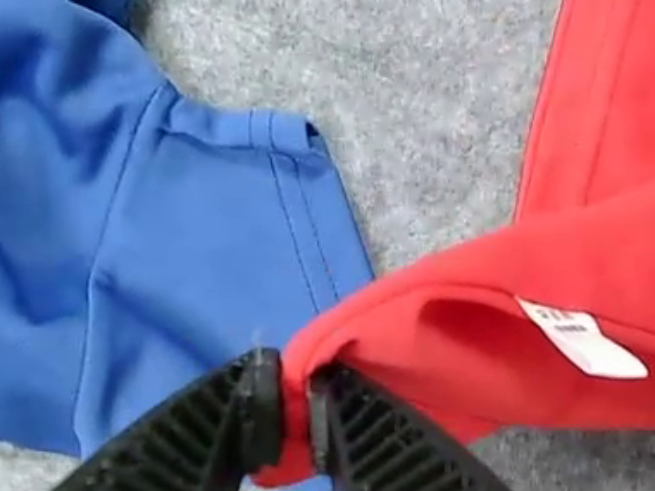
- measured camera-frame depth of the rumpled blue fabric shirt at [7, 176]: 215 millimetres
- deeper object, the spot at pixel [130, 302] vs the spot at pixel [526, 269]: The spot at pixel [130, 302]
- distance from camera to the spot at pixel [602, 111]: 203 millimetres
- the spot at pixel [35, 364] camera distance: 194 millimetres
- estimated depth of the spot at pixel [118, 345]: 198 millimetres
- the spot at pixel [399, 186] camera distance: 222 millimetres
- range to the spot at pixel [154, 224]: 218 millimetres
